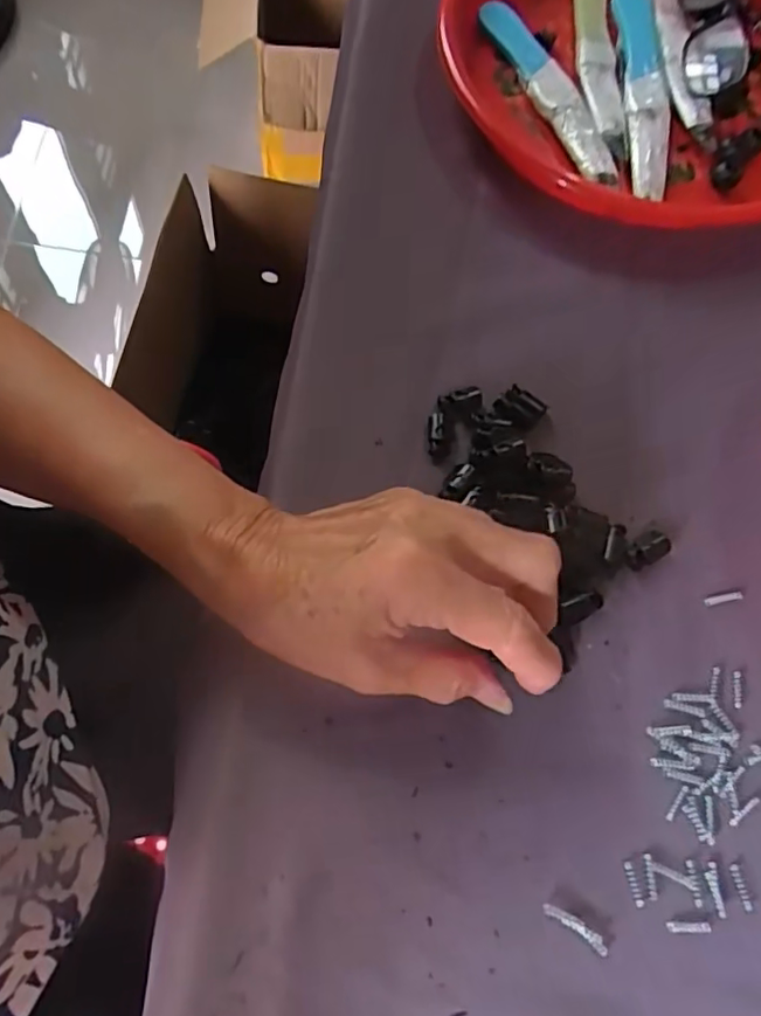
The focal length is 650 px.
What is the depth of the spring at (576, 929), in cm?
24.9
